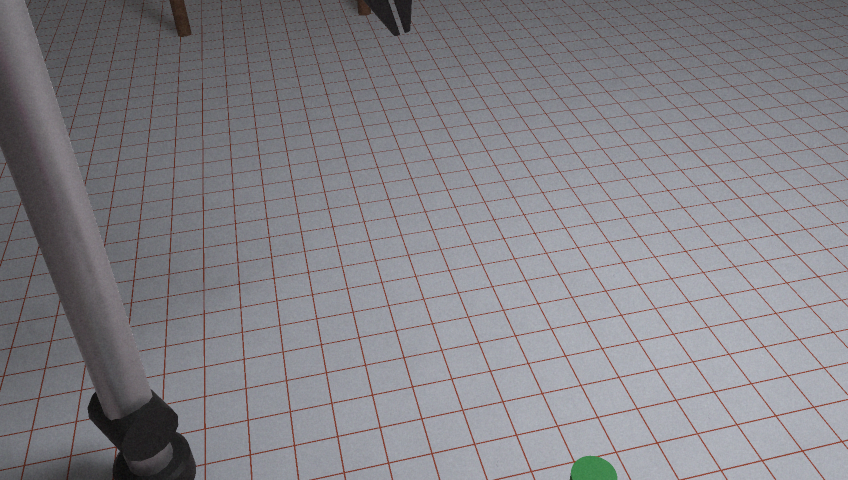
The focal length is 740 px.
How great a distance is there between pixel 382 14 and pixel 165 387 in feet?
1.487

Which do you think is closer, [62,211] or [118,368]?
[62,211]

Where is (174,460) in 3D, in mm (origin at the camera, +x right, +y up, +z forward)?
(-229, -203, 684)

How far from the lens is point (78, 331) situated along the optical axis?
564 mm

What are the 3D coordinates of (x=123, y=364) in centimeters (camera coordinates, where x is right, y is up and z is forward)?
(-23.9, -9.9, 59.3)

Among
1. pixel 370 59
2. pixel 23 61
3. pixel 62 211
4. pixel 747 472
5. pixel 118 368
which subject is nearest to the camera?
pixel 23 61

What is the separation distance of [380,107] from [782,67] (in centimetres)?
73.6

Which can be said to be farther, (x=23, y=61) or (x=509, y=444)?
(x=509, y=444)

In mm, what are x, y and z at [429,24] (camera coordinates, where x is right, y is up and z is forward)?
(11, 450, 1553)

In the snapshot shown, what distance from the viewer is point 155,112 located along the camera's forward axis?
1.284 meters

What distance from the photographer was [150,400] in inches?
25.04

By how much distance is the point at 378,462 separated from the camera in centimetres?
71.8

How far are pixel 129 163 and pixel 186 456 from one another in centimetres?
61.3

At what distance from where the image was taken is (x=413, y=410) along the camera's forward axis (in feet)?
2.511

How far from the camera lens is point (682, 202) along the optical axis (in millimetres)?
1036

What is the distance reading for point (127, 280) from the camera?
0.938m

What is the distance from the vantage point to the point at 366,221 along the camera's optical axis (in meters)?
1.022

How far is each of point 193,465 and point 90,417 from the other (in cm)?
10.8

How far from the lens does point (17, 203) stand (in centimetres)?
107.9

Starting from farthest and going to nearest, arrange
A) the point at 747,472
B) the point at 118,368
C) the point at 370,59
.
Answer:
the point at 370,59 > the point at 747,472 > the point at 118,368

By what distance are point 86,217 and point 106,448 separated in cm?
32.4

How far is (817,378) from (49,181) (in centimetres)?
74.7
